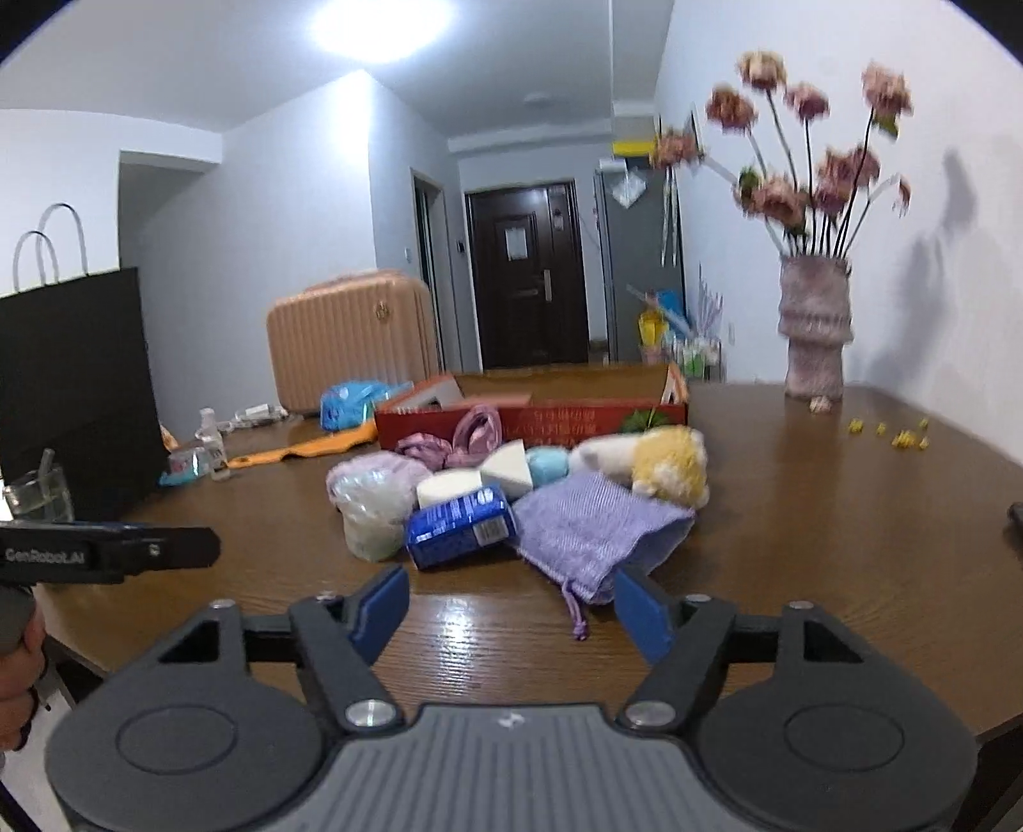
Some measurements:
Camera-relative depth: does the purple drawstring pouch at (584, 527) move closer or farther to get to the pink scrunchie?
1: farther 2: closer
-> 1
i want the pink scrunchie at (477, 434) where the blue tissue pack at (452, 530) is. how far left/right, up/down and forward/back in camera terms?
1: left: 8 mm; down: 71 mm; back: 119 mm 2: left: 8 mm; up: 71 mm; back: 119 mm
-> 1
